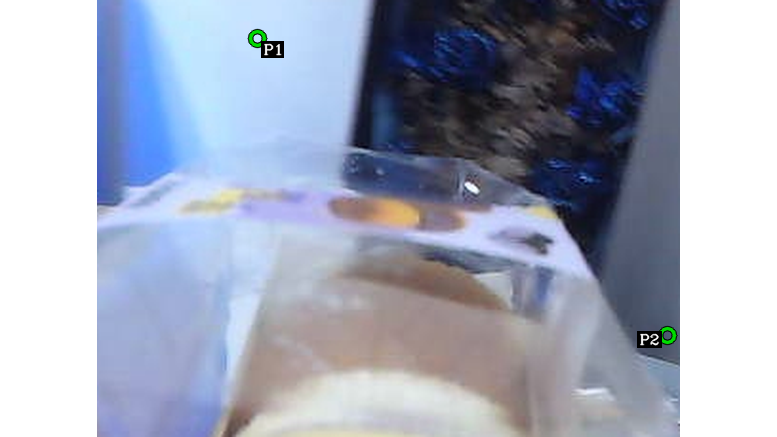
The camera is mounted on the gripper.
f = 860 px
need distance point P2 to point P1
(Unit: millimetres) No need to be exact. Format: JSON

{"result_mm": 470}

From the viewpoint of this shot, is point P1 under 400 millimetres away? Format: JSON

{"result": false}

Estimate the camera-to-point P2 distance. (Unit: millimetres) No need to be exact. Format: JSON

{"result_mm": 791}

